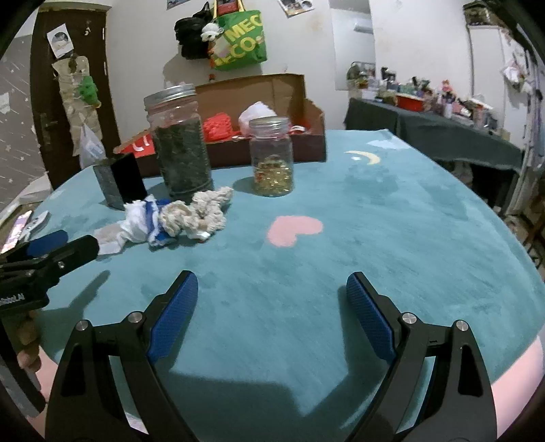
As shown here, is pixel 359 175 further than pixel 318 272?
Yes

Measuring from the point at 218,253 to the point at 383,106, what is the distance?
95.3cm

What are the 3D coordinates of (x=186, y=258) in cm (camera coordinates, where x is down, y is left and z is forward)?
(3.2, 6.4, 15.0)

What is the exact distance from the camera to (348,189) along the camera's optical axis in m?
0.215

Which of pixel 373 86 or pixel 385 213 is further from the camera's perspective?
pixel 373 86

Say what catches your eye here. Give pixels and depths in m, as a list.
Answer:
- pink heart [295,230]: 0.168 m
- pale crescent moon [373,159]: 0.289 m

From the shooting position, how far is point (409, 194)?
0.644 ft

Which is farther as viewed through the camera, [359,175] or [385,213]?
[359,175]

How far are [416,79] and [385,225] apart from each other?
1469 mm

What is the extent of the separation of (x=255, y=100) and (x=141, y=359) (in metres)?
0.527

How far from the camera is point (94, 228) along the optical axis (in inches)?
7.69

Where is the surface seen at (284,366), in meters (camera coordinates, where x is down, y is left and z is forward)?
(0.071, -0.007, 0.082)

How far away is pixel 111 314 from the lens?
104 mm

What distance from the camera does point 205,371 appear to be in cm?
8.0

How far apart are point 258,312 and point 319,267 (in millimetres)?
50

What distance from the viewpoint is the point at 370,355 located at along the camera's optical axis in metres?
0.079

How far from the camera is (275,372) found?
80 mm

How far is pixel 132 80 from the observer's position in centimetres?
109.3
